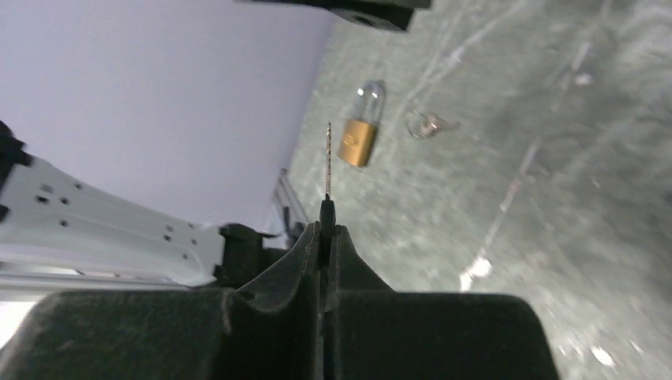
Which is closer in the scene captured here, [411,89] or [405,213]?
[405,213]

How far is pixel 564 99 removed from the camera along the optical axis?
19.8 cm

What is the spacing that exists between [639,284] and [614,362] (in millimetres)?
37

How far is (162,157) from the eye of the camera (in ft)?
2.087

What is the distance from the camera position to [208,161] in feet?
2.186

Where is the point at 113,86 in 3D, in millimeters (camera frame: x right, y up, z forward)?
(-380, 169, 567)

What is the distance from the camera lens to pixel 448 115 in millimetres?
287

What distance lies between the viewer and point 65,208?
0.282 m

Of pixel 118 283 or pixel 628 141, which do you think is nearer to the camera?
pixel 628 141

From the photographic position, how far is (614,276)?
158mm

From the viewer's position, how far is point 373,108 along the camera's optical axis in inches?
16.10

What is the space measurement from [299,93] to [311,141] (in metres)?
0.128

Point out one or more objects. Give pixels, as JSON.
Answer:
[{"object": "key", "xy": [328, 158]}, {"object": "small wire ring", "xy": [428, 123]}]

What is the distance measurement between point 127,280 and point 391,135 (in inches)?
20.81

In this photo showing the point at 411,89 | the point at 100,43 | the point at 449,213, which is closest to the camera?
the point at 449,213

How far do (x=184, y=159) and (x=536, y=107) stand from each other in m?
0.607

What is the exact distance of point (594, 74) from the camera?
0.605 feet

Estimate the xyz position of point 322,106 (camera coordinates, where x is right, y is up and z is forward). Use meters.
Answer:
(-0.033, 0.138, 0.580)
